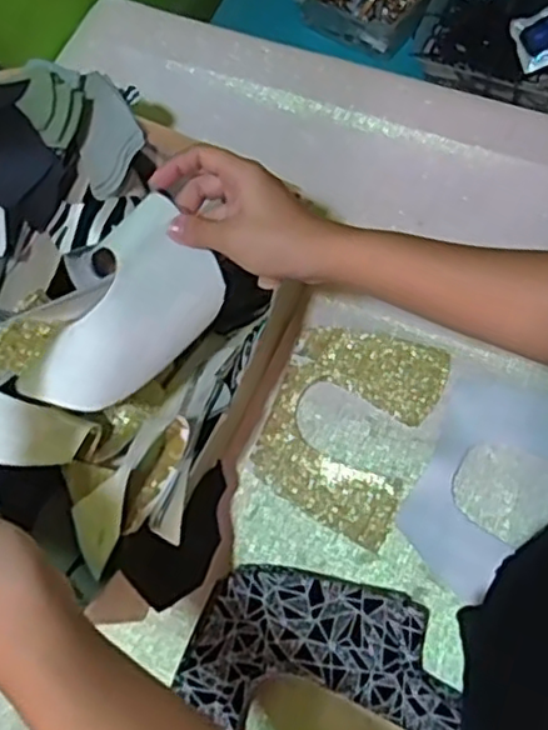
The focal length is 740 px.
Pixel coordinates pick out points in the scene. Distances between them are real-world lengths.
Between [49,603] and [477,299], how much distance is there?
26.1 centimetres

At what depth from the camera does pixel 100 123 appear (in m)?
0.592

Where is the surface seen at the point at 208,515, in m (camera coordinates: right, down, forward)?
(-0.042, 0.101, 0.553)

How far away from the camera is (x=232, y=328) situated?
1.999 ft

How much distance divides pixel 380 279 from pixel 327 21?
0.530m

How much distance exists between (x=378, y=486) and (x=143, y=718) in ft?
0.914

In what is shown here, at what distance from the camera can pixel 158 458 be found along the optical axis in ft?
1.727

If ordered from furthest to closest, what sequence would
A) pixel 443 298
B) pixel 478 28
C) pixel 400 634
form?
pixel 478 28 > pixel 400 634 > pixel 443 298

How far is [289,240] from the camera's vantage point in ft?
1.463

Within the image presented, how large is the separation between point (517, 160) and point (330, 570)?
1.239ft

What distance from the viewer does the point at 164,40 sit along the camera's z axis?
73.3 cm

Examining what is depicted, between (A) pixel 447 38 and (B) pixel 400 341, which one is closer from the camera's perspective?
(B) pixel 400 341

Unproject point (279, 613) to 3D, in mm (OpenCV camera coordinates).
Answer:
(8, 167, 553)

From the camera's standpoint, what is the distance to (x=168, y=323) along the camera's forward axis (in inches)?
19.05

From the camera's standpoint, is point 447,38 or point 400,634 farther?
point 447,38

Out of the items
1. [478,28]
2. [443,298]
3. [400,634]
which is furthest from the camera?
[478,28]

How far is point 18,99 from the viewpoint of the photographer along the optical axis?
1.902 feet

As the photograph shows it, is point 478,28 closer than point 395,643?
No

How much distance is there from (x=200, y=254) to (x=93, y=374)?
0.317 feet

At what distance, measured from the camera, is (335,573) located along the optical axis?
0.579 metres

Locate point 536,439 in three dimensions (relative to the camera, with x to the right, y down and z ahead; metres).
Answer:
(0.206, 0.058, 0.574)

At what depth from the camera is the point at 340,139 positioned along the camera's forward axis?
66.0cm

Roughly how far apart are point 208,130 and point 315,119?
0.109m
